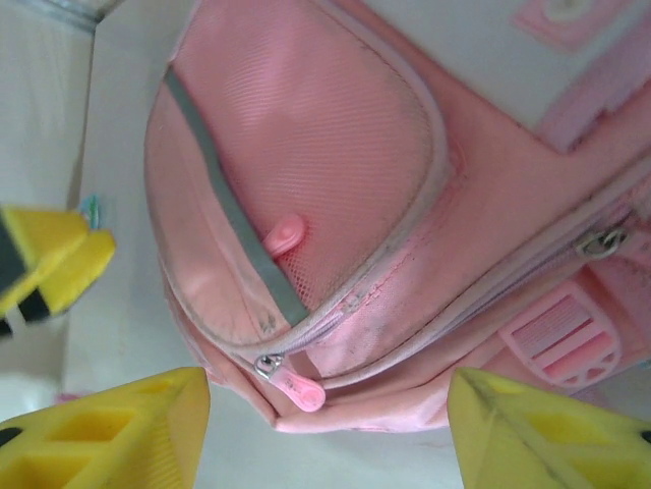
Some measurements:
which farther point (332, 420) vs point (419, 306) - Point (332, 420)
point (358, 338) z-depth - 17.9 cm
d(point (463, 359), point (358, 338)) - 4.5 cm
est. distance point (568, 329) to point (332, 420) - 11.1 cm
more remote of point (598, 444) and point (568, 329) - Point (568, 329)
